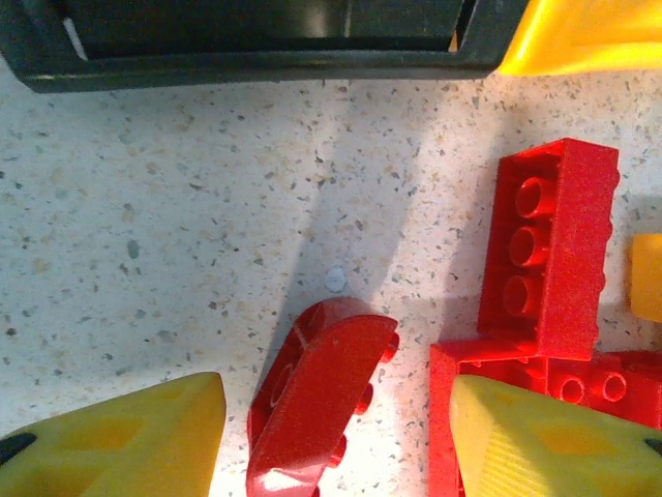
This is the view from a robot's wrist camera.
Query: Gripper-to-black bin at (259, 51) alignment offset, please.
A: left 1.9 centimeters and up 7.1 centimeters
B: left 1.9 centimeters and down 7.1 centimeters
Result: A
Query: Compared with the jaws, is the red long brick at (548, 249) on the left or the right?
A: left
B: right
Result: B
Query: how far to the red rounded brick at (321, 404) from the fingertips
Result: 1.5 centimeters
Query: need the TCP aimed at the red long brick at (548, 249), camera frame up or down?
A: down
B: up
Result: B
